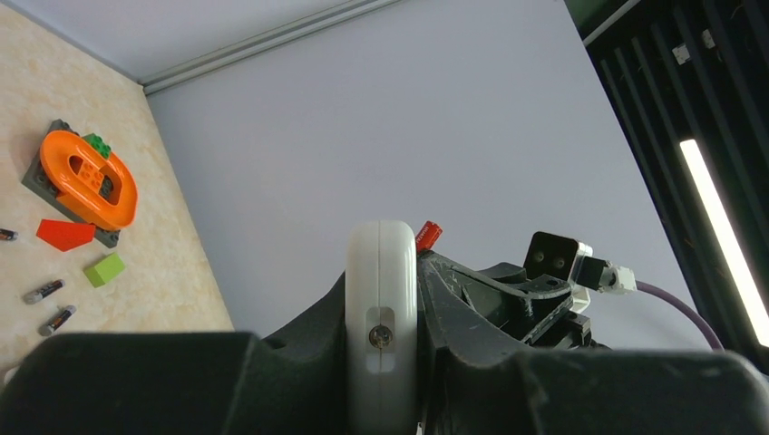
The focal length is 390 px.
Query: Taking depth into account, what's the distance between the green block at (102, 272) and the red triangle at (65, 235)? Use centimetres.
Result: 6.1
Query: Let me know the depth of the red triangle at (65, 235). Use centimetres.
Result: 43.2
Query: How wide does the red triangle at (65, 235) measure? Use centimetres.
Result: 3.3
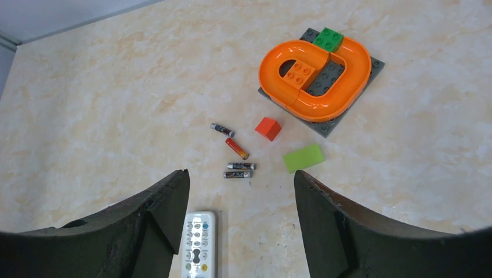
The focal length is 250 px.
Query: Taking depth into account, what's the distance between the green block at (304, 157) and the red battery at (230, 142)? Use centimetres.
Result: 11.6
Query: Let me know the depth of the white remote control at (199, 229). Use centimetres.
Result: 35.0
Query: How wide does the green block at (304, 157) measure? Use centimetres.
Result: 2.5
